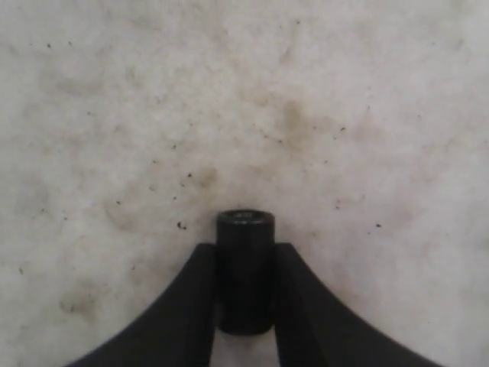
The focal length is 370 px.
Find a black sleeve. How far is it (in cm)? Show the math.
Pixel: (245, 268)
Edges: (245, 209), (245, 335)
Size in pixels = 335 - 209 = 126 px
Real size: about 3.5 cm
Depth = focal length * real size / size in pixels = 370 * 3.5 / 126 = 10.3 cm
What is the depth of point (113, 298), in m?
0.12
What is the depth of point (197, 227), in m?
0.12
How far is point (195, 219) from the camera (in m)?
0.12
